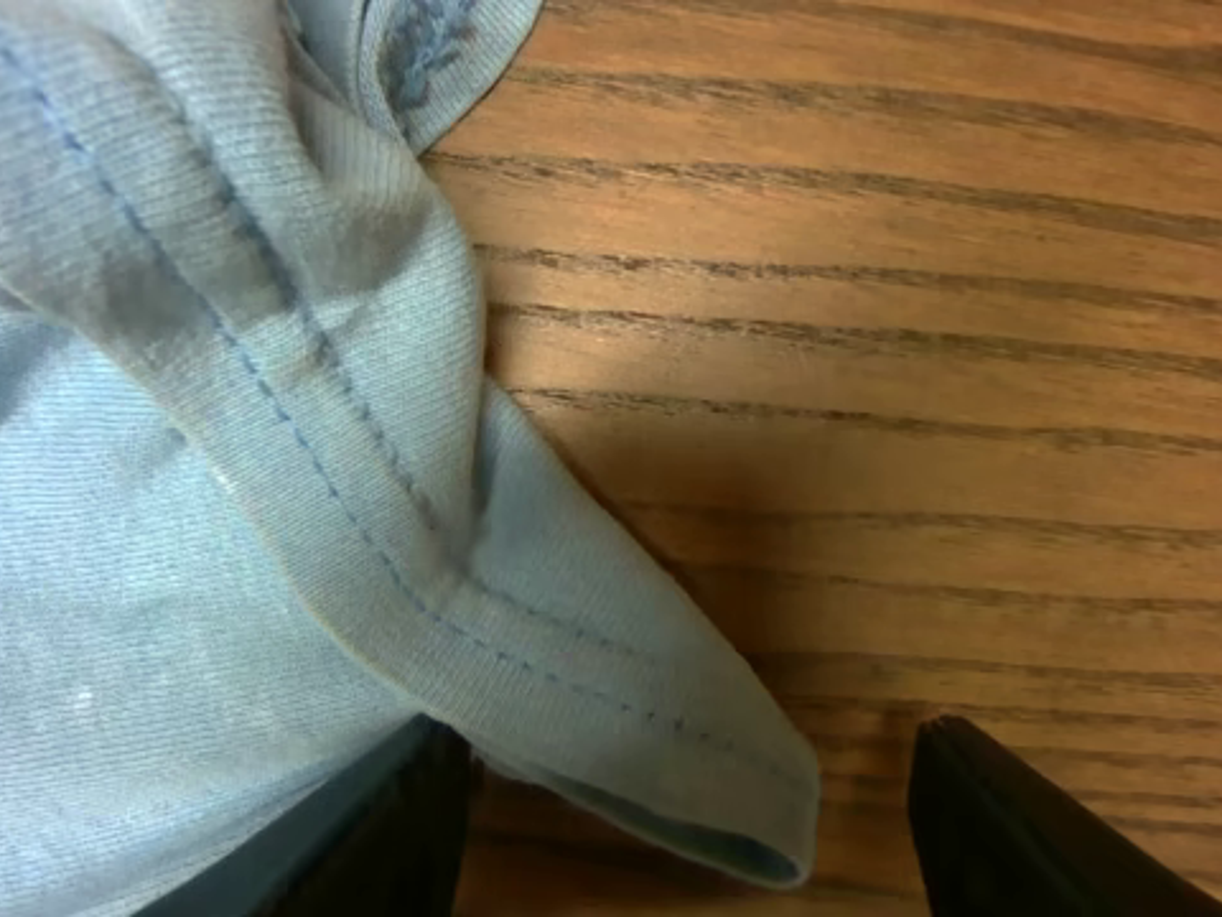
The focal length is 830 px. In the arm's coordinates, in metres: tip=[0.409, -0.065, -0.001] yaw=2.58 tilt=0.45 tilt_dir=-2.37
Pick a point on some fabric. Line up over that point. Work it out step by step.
Fabric: at (314, 472)
Spot straight below the gripper: (683, 749)
Error right in the image ≈ -0.038 m
Error up in the image ≈ 0.033 m
Image right, in the arm's axes = (cos(yaw), sin(yaw)) = (cos(2.58), sin(2.58)) = (-0.846, 0.533)
Image up, in the arm's axes = (-sin(yaw), cos(yaw)) = (-0.533, -0.846)
Move = error right × image right + error up × image up = -0.038 × (-0.846, 0.533) + 0.033 × (-0.533, -0.846) = (0.015, -0.048) m
Goal = tip + move = (0.409, -0.065) + (0.015, -0.048) = (0.424, -0.113) m
Distance to move = √(0.015² + (-0.048)²) = 0.050 m
Lined up to begin with (within 0.02 m)? 0.050 ≥ 0.02, so no
